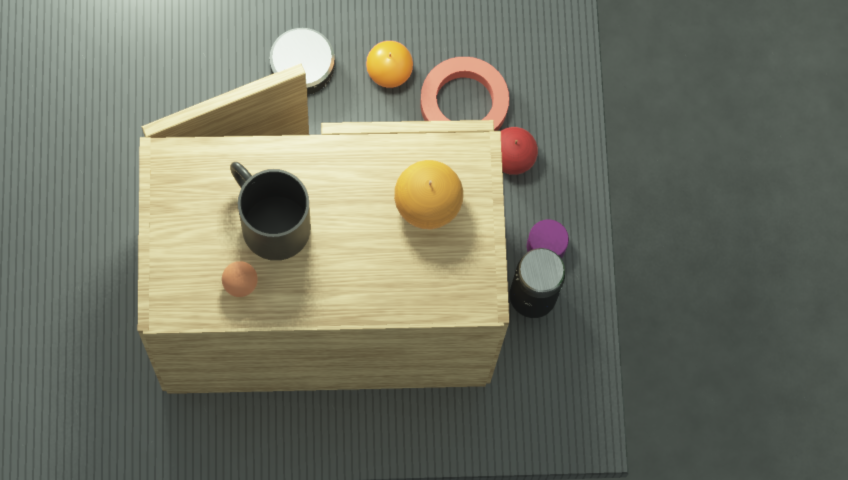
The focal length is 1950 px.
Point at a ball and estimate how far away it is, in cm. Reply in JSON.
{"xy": [239, 279], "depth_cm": 214.0}
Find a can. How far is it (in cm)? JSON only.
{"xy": [307, 53], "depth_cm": 255.5}
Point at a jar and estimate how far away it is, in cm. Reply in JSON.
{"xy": [537, 283], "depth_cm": 238.2}
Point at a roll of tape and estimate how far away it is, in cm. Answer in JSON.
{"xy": [465, 71], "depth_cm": 257.0}
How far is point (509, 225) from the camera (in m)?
2.532
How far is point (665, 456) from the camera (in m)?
3.340
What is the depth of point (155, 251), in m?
2.187
